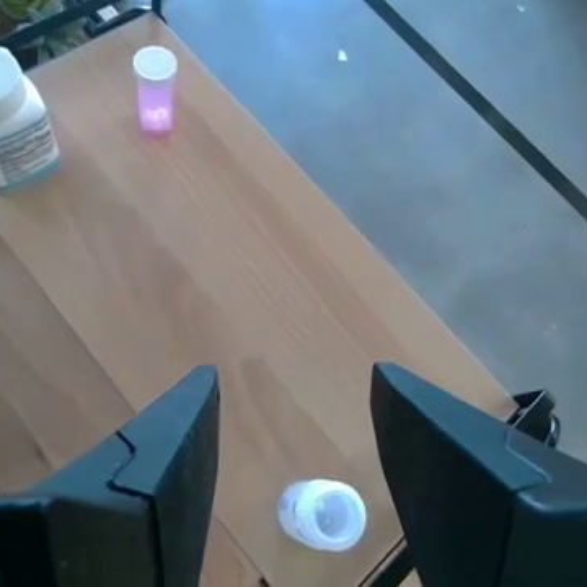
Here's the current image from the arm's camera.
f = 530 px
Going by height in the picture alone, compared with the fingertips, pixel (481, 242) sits higher.
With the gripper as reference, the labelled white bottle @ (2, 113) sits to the left.
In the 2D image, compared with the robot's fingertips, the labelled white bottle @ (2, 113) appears higher.
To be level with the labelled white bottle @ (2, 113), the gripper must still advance 20.8 cm.
